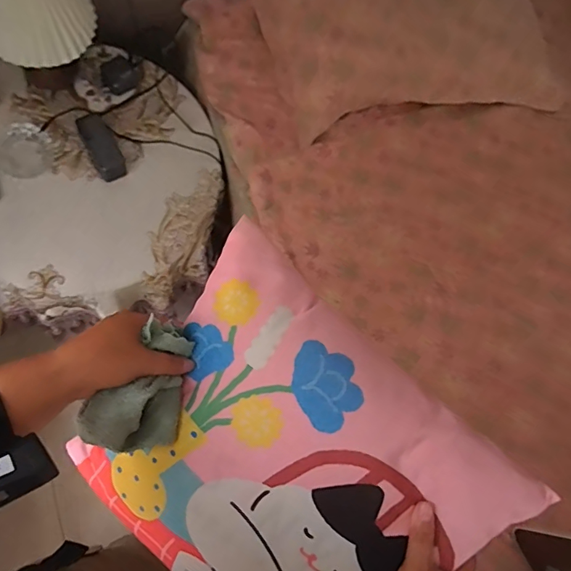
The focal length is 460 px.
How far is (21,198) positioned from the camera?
37.56 inches

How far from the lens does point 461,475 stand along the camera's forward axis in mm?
404

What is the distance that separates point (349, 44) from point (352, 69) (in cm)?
4.9

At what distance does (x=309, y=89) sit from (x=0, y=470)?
1023mm

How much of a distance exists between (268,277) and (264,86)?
846 mm

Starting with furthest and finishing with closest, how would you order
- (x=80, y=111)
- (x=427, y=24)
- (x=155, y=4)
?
(x=155, y=4) > (x=427, y=24) > (x=80, y=111)

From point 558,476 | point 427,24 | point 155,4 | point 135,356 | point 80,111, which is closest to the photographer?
point 135,356

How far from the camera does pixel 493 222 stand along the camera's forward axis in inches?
45.31

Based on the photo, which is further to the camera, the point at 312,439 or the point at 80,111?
the point at 80,111

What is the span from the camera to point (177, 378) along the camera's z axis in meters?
0.417

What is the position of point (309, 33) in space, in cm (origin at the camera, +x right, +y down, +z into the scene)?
(4.6, -54.3, 110.2)

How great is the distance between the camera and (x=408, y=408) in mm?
406

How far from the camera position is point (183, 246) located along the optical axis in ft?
3.327

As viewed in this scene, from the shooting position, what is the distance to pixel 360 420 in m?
0.397

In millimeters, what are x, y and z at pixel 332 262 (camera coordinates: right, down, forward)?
(95, -44, 1006)

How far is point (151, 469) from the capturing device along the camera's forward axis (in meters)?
0.422

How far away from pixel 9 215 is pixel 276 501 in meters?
0.848

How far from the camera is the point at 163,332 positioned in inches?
16.20

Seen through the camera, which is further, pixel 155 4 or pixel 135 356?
pixel 155 4

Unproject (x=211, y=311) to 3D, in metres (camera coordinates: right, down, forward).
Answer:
(-0.071, 0.026, 0.441)

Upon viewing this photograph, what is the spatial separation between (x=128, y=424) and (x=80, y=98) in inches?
36.96

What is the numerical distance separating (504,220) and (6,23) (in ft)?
3.636

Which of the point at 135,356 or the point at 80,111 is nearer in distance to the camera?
the point at 135,356
